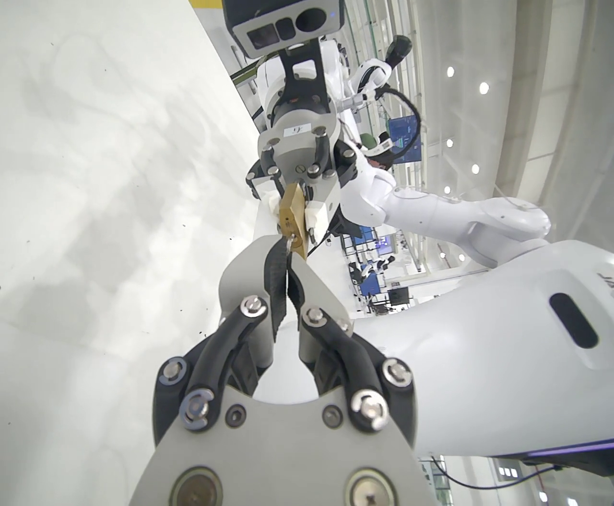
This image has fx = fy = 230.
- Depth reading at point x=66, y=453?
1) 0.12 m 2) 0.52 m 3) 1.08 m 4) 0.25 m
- 1
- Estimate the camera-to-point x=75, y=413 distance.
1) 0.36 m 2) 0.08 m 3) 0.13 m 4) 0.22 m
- 3
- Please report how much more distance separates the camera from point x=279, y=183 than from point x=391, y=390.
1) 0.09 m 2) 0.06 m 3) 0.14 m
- 1
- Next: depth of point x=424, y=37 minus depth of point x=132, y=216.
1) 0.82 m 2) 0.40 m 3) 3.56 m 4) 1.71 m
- 3
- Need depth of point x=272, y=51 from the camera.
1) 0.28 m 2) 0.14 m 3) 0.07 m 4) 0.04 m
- 2
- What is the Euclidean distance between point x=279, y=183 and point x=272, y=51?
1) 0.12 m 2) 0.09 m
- 2
